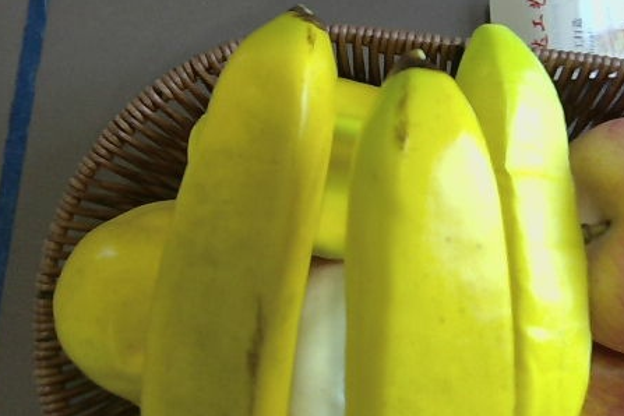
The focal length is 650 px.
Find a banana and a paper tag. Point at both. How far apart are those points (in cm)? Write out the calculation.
Banana: pixel (226, 305), depth ≈ 17.5 cm
Paper tag: pixel (580, 16), depth ≈ 27.7 cm
Difference across the image ≈ 16.3 cm
Depth difference = 27.7 - 17.5 = 10.2 cm
Distance = √(difference across the image² + depth difference²) = √(16.3² + 10.2²) = 19.2 cm
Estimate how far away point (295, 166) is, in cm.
18.1
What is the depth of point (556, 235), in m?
0.201
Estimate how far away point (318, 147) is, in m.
0.189
